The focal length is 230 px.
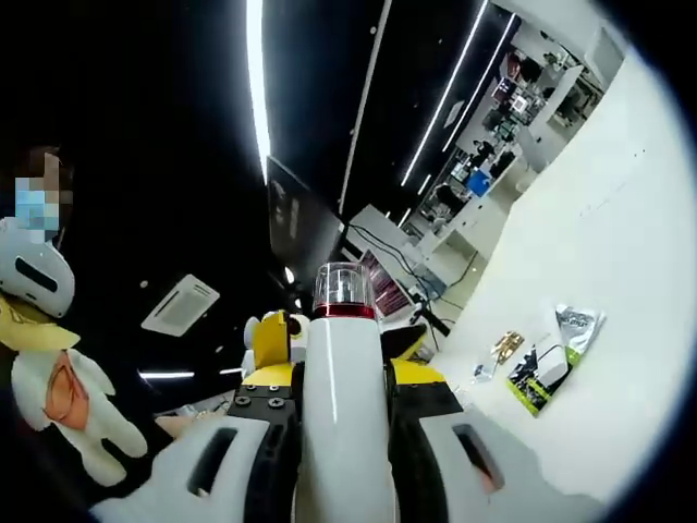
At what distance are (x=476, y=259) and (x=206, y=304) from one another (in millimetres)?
4367

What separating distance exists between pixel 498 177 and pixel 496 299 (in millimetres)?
2382

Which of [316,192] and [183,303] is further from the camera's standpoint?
[183,303]

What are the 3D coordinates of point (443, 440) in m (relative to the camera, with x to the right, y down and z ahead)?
(0.028, 0.052, 0.047)

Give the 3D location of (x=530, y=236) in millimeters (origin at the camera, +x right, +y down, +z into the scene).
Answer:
(568, -78, 534)

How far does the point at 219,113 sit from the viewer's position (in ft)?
4.805

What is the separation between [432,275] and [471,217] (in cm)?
164.2

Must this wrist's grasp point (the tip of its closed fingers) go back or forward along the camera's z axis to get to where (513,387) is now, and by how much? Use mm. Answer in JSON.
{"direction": "forward", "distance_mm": 110}

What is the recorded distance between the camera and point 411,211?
5.764 meters

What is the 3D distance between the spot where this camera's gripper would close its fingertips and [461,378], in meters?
0.401

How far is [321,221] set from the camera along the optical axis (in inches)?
25.94

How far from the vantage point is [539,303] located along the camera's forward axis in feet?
1.048

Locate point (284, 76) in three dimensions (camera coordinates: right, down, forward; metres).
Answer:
(-0.595, -1.827, 1.662)

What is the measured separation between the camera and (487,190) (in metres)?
2.299

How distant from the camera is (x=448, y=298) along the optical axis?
3.499m

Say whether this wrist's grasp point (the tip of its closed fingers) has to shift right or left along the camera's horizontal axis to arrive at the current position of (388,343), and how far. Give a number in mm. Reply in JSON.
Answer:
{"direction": "right", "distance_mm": 25}

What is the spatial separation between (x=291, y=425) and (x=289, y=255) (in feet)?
3.263

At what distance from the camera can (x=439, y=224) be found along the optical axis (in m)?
4.389

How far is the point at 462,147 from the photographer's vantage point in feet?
16.561

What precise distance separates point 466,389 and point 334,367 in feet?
1.310

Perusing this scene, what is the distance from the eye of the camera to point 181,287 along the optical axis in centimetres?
226.4

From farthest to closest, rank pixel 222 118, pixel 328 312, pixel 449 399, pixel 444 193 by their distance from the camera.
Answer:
1. pixel 444 193
2. pixel 222 118
3. pixel 328 312
4. pixel 449 399

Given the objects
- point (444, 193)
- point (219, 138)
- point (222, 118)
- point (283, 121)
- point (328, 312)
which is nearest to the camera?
point (328, 312)

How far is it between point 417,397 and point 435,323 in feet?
2.799

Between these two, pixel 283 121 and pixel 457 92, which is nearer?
pixel 283 121

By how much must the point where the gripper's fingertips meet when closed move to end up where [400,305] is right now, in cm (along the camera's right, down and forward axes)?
(17.3, 9.0, 62.4)

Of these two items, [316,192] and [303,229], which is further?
[303,229]
